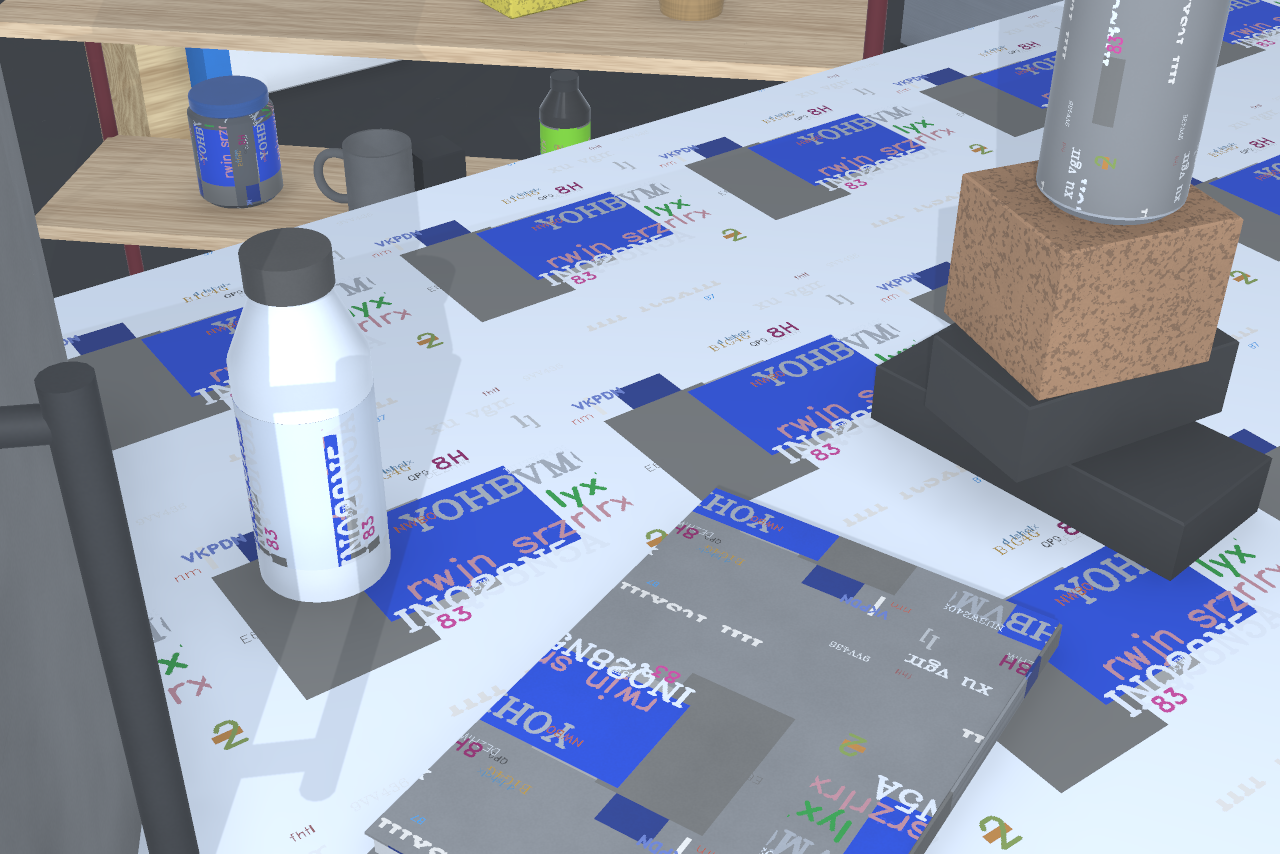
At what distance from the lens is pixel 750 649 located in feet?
1.807

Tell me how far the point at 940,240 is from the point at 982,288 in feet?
0.704

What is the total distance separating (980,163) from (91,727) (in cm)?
60.4

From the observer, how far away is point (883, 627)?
561 millimetres

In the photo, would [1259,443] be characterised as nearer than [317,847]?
No

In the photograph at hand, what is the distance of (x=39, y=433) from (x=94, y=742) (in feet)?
0.542

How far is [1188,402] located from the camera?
2.056 ft

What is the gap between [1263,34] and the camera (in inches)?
41.26

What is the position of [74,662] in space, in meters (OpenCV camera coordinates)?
(-0.147, 0.061, 0.423)

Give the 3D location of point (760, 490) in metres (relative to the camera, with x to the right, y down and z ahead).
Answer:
(0.048, 0.025, 0.642)

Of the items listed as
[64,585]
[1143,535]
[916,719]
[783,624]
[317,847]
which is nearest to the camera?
[64,585]

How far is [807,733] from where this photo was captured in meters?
0.519

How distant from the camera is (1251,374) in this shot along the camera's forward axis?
715 millimetres

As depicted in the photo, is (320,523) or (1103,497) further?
(1103,497)

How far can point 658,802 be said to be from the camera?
0.494 m

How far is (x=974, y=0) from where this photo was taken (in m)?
2.585

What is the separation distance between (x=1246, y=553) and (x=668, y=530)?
8.59 inches

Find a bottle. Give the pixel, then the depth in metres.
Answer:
(307, 422), 0.541 metres
